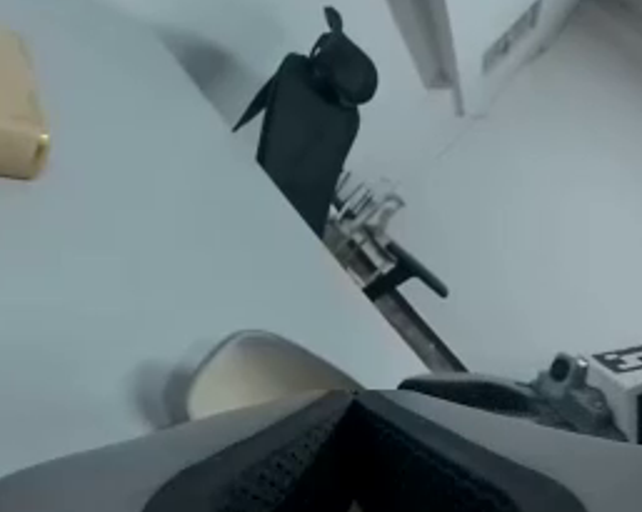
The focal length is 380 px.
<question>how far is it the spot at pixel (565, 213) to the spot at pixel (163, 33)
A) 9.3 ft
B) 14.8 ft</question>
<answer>A</answer>
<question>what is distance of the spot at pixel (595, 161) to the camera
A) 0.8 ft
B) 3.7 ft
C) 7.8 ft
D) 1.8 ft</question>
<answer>C</answer>
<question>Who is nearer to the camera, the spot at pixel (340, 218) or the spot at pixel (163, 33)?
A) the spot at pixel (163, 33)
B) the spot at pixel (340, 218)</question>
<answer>A</answer>
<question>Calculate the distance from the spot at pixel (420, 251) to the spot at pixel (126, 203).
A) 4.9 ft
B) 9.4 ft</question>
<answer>B</answer>
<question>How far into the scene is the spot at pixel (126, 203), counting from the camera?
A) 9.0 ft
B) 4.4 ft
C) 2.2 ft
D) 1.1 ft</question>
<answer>D</answer>
